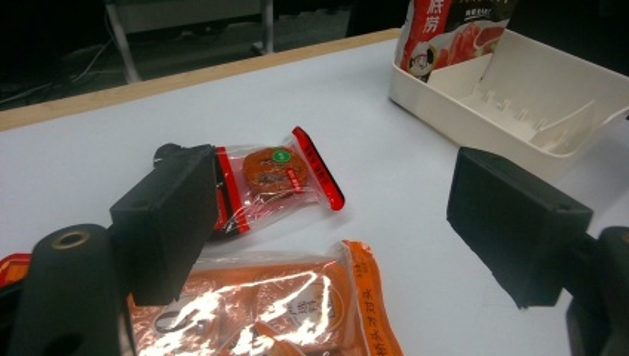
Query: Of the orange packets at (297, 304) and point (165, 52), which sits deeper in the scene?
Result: Point (165, 52) is the farther one.
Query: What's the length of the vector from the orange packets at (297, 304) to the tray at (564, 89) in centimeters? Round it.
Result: Estimated: 39 cm.
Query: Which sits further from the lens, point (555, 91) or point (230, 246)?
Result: Point (555, 91) is further away.
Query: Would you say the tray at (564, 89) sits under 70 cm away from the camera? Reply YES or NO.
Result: YES
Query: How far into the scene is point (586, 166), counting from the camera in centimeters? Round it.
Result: Close to 37 cm.
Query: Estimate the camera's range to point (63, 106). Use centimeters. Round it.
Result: It's about 38 cm away.
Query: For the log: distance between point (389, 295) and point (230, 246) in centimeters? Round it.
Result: Roughly 13 cm in a straight line.
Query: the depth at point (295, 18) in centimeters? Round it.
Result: About 240 cm.
